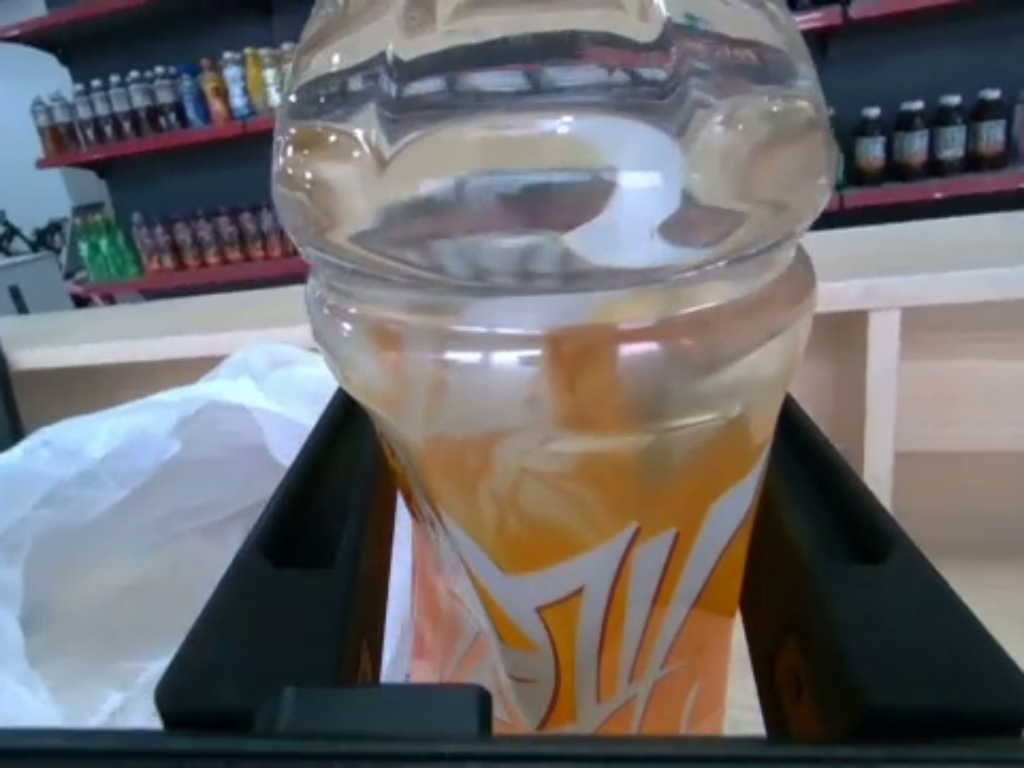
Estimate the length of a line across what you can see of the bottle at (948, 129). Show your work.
True size ≈ 18.2 cm
Edges: (948, 94), (948, 176)
Apparent size = 176 - 94 = 82 px
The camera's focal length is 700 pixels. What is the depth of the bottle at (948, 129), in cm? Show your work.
Depth = focal length · true size / apparent size = 700 · 18.2 / 82 = 155.4 cm
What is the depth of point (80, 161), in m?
1.959
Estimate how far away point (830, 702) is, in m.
0.071
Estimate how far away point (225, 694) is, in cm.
6.7
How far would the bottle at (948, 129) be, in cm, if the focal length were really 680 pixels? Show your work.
Depth = focal length · true size / apparent size = 680 · 18.2 / 82 = 150.9 cm
